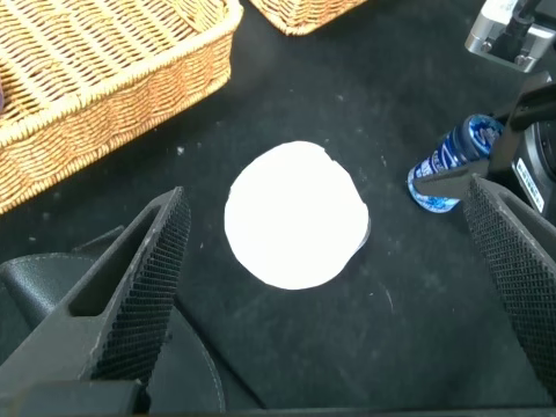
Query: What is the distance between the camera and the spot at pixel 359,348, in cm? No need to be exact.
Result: Somewhere near 26 cm.
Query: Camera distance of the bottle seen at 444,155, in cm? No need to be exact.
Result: Depth: 28 cm.
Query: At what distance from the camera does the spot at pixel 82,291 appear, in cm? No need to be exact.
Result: It's about 8 cm away.
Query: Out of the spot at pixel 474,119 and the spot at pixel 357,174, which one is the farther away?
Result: the spot at pixel 357,174
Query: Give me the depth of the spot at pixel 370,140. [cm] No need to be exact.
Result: About 34 cm.
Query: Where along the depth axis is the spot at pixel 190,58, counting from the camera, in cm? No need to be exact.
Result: Depth: 26 cm.
